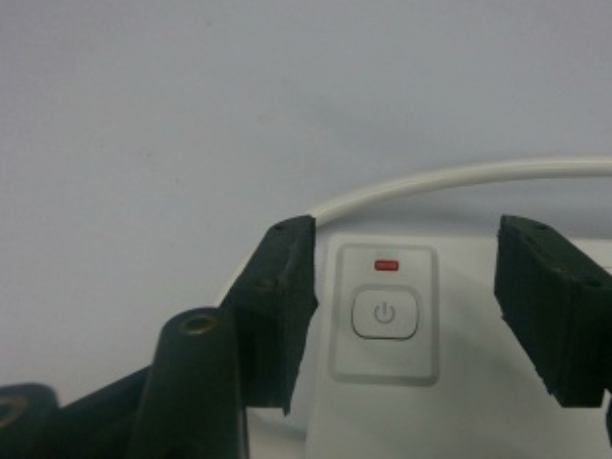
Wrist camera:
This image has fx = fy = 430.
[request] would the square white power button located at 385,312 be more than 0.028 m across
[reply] nope
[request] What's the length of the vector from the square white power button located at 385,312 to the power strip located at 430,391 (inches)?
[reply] approximately 0.9 in
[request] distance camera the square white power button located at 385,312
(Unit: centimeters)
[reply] approximately 11.7 cm
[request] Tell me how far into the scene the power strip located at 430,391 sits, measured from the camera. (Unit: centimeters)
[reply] approximately 11.1 cm
